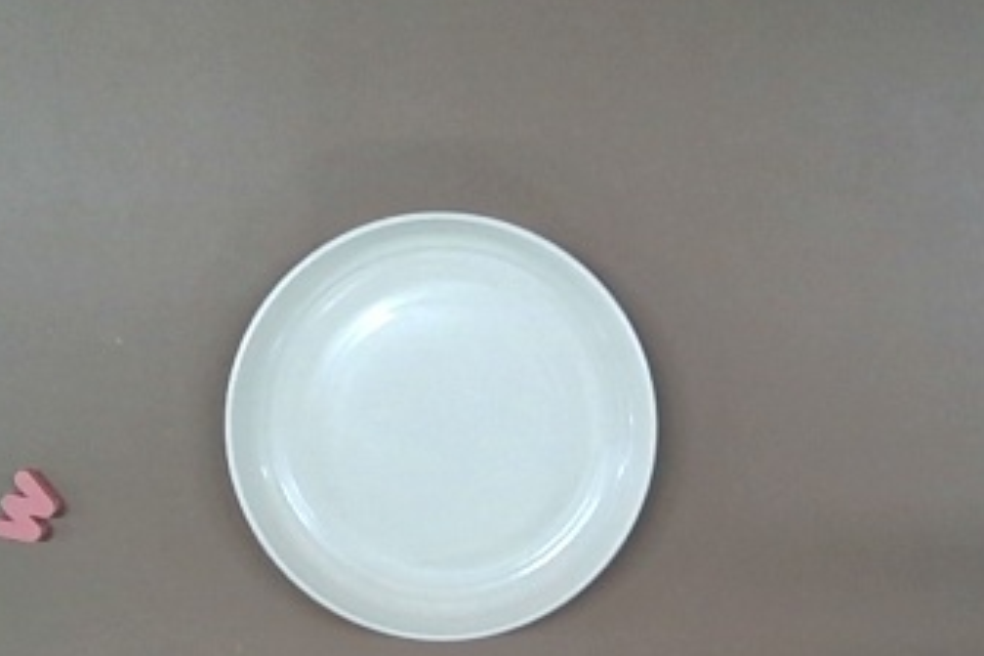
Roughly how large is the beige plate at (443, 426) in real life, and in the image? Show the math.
Real span ≈ 19.8 cm
Edges: (226, 427), (657, 427)
Span in pixels = 657 − 226 = 431 px
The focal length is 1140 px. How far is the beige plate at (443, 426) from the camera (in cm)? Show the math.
Distance = focal length × real span ÷ span in pixels = 1140 × 19.8 ÷ 431 = 52.4 cm
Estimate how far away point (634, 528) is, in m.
0.553
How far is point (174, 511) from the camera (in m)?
0.550
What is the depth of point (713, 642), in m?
0.562
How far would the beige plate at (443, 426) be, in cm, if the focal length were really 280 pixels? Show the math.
Distance = focal length × real span ÷ span in pixels = 280 × 19.8 ÷ 431 = 12.9 cm
